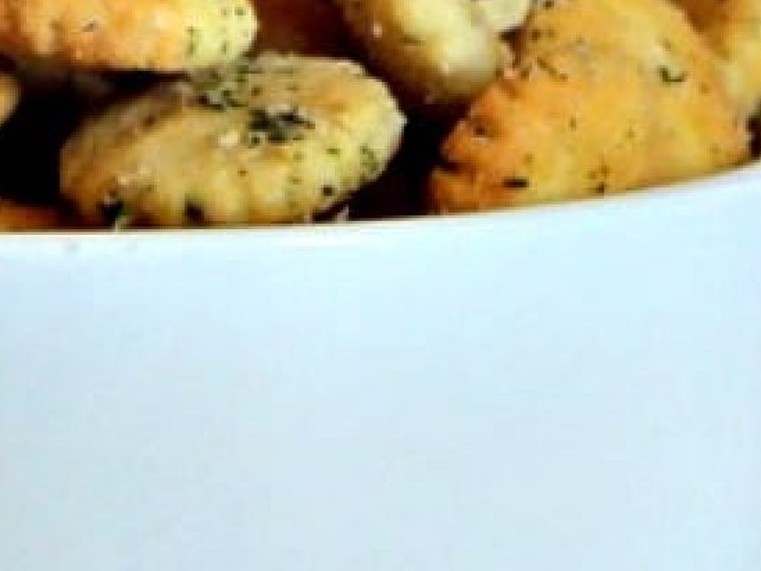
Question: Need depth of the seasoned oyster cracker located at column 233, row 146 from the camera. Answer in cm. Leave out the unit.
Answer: 38

